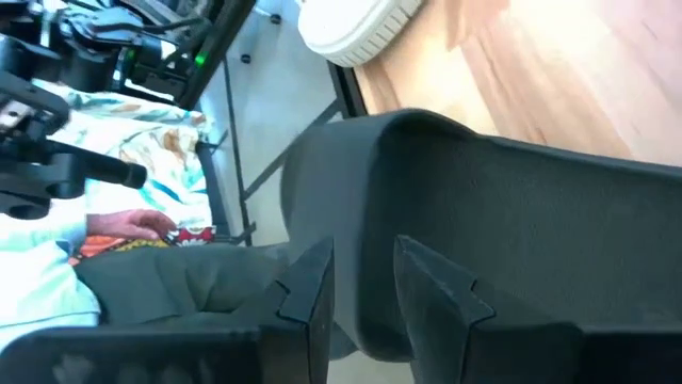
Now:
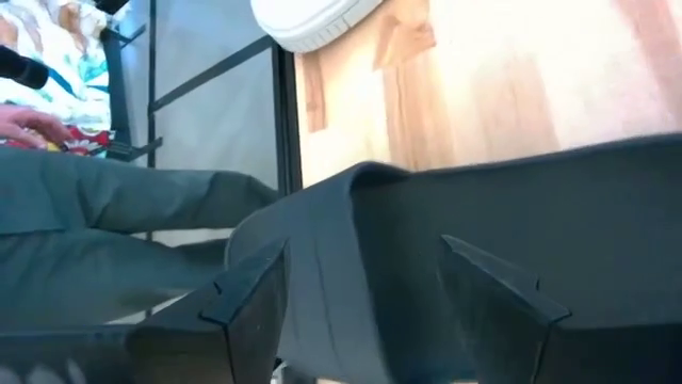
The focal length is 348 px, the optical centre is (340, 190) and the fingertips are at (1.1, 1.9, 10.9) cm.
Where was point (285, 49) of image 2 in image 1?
[343, 67]
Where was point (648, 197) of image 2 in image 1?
out of view
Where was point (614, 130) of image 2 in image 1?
out of view
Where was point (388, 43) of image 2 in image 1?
[459, 15]
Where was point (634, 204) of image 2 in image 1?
out of view
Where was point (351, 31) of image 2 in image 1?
[411, 21]
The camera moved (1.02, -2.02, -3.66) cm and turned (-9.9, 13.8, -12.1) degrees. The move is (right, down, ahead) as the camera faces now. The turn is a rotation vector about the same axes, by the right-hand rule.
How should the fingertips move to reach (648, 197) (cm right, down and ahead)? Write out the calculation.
Match in image 1: out of view, so can't triangulate
Depth by eye ≈ 12.0 cm
Right of the camera ≈ 10.8 cm
Down from the camera ≈ 0.3 cm
Offset = (right, down, depth) - fingertips = (10.8, 0.3, 12.0) - (1.1, 1.9, 10.9) = (9.7, -1.6, 1.1) cm
Between the fingers? no
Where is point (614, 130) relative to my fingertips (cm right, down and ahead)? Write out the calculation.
Match in image 1: out of view, so can't triangulate
Depth by eye ≈ 13.8 cm
Right of the camera = (x - centre x) * depth / focal length = (614 - 340) * 13.8 / 348 = 10.9 cm
Down from the camera = (y - centre y) * depth / focal length = (130 - 190) * 13.8 / 348 = -2.4 cm
Offset = (right, down, depth) - fingertips = (10.9, -2.4, 13.8) - (1.1, 1.9, 10.9) = (9.8, -4.3, 2.9) cm
Between the fingers? no
